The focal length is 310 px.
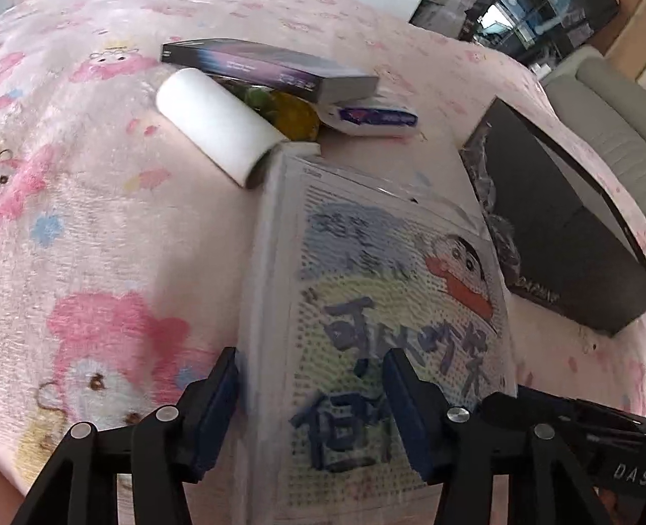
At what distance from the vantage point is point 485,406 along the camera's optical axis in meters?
0.14

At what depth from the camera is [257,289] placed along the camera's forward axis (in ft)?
0.37

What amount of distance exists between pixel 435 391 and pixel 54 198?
188 mm

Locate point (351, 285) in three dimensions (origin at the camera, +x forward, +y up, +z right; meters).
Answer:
(0.132, -0.010, 0.012)

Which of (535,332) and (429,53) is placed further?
(429,53)

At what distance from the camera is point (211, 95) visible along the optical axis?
0.17 meters

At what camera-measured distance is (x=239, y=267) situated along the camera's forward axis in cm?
13.9

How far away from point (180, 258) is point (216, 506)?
103 mm

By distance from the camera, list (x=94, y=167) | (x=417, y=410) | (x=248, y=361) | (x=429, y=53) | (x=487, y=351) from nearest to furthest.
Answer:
1. (x=417, y=410)
2. (x=248, y=361)
3. (x=94, y=167)
4. (x=487, y=351)
5. (x=429, y=53)

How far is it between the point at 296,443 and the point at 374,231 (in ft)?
0.34

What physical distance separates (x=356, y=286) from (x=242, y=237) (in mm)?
61

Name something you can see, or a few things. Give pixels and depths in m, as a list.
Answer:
- dark flat book [262, 68]: 0.183 m
- flat cartoon-print packet [392, 329]: 0.132 m
- small blue-labelled pack [373, 116]: 0.236 m
- white roll [217, 124]: 0.168 m
- yellow-green wrapper [288, 108]: 0.195 m
- pink blanket [60, 210]: 0.110 m

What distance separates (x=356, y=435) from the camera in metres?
0.10

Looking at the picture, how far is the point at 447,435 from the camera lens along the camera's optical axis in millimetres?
67

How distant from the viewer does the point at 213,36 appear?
283 millimetres

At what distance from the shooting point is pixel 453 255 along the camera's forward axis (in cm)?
17.4

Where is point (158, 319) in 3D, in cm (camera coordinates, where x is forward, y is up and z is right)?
(10.8, -2.2, -6.4)

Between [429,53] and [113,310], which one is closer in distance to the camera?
[113,310]
